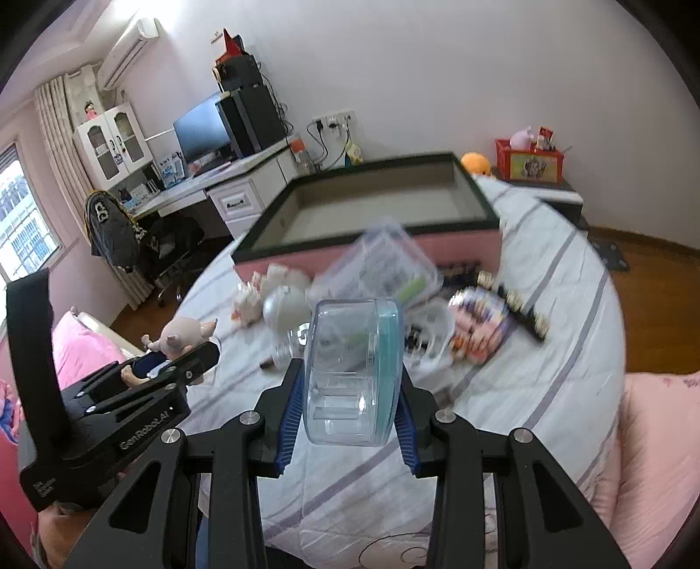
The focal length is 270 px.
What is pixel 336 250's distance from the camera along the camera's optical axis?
0.841ft

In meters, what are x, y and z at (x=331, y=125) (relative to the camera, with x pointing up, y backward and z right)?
(0.965, -1.269, -0.073)

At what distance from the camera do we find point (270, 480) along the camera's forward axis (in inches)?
5.94

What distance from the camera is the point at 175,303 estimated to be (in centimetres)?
176.3

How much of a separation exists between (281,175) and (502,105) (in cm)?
122.0

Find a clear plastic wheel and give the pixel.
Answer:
[354, 372]

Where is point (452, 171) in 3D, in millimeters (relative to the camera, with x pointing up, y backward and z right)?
(208, -378, 174)

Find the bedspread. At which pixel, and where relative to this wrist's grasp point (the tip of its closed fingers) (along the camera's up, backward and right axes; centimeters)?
(576, 321), offset (1.8, -3.7, 19.6)

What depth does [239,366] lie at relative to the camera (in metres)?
0.23

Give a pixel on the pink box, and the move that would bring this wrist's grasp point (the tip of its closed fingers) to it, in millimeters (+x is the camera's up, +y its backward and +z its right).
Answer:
[460,249], offset (83, -101, 105)

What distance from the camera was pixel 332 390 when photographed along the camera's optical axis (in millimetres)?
96

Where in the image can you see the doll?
[183,332]

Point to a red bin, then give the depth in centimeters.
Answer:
(530, 161), 89.9 centimeters

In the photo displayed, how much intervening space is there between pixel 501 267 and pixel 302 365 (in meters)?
0.23

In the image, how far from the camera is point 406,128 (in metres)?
1.18

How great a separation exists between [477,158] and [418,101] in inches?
17.68

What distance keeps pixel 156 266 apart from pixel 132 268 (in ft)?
0.59

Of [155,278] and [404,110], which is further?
[155,278]

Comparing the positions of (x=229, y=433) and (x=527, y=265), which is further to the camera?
(x=527, y=265)

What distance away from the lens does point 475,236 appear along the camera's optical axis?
218mm

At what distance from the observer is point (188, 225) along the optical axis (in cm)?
166.5

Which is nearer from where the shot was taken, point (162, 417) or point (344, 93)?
point (162, 417)
